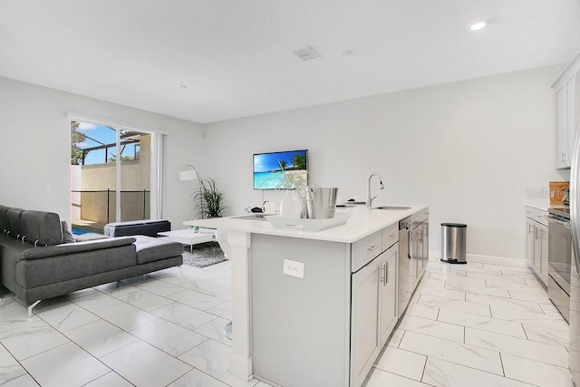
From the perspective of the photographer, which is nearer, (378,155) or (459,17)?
(459,17)

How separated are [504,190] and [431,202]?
932 millimetres

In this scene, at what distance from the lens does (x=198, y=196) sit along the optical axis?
7.12 metres

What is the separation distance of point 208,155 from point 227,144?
68cm

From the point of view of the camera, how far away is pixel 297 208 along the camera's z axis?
1.73 meters

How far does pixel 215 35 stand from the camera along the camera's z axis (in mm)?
3053

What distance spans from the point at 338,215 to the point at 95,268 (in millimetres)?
2612

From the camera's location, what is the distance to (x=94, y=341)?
2193 mm

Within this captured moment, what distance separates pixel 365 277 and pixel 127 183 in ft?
18.6

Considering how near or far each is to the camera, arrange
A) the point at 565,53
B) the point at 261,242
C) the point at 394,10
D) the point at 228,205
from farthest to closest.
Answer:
the point at 228,205
the point at 565,53
the point at 394,10
the point at 261,242

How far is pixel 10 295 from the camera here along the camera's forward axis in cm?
311

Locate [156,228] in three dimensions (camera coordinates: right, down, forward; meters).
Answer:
(-2.48, 0.66, 5.43)

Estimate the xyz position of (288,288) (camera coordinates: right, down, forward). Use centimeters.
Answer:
(-1, 53, 164)

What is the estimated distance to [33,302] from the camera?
8.60ft

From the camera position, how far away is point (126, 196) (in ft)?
19.2

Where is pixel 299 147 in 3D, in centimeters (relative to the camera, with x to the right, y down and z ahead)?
(19, -92, 583)

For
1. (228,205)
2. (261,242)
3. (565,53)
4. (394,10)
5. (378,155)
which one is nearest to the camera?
(261,242)

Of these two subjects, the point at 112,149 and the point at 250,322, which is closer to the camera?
the point at 250,322

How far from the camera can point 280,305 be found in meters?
1.67

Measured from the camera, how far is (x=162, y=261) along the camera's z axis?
3.70 metres

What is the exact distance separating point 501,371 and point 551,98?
3729mm

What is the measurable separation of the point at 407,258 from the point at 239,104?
429 cm

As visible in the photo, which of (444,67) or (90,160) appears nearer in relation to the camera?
(444,67)
